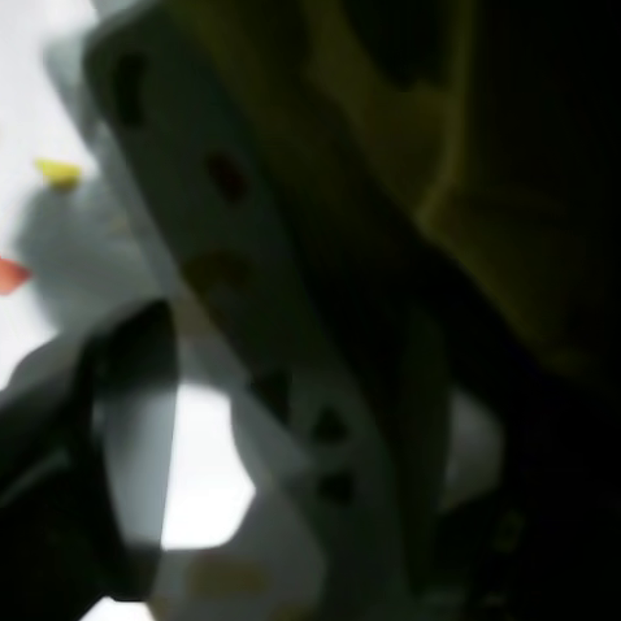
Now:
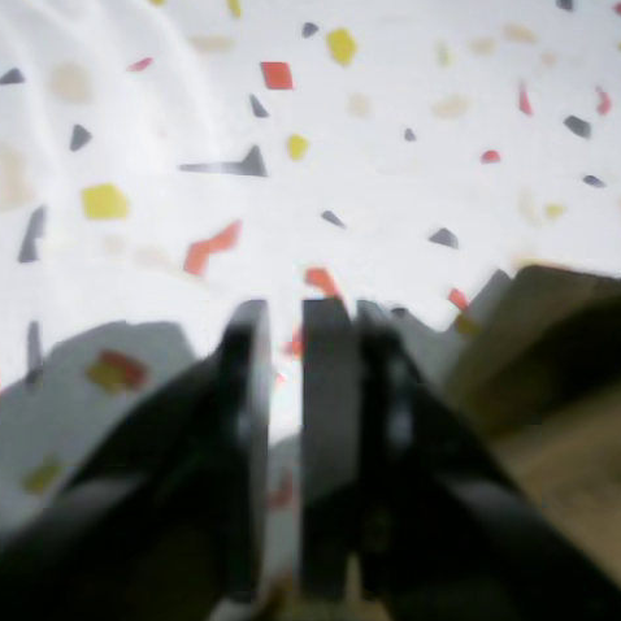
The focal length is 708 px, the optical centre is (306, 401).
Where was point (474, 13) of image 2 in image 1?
out of view
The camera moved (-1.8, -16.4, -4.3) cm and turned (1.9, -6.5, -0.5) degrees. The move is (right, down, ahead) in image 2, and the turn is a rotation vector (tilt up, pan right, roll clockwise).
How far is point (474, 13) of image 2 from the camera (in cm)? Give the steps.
In image 1: out of view, so can't triangulate
Depth ~ 21.0 cm
